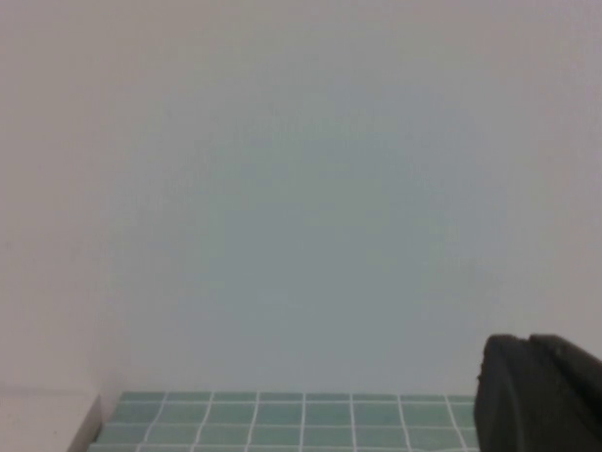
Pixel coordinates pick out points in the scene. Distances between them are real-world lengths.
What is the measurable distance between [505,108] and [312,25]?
0.186 m

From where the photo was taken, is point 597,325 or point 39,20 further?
point 597,325

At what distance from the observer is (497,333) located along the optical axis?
1.967ft

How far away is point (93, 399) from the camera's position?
2.048ft

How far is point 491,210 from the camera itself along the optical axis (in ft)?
1.850

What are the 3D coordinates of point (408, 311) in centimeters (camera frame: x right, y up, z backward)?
(10.8, -8.6, -59.8)

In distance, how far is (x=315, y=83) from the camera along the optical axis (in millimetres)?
533

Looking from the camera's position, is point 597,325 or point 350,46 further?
point 597,325

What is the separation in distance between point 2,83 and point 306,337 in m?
0.372

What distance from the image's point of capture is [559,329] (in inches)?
23.56

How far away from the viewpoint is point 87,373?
62.9 centimetres

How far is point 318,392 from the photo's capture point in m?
0.630

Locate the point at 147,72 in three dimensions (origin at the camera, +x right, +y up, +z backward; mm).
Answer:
(-136, 136, -535)

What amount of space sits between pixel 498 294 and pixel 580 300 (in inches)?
3.19

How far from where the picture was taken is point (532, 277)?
58.2 cm

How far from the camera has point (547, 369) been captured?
9.6cm

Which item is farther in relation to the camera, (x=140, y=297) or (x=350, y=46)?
(x=140, y=297)

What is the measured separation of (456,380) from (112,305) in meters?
0.362

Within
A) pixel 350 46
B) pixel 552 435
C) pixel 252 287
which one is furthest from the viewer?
pixel 252 287

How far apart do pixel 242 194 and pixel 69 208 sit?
16.7cm

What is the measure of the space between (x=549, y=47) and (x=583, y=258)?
203 millimetres

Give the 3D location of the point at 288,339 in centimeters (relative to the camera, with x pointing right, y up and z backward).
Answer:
(-1.3, -11.7, -61.2)

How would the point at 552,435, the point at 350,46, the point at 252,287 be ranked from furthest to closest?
1. the point at 252,287
2. the point at 350,46
3. the point at 552,435
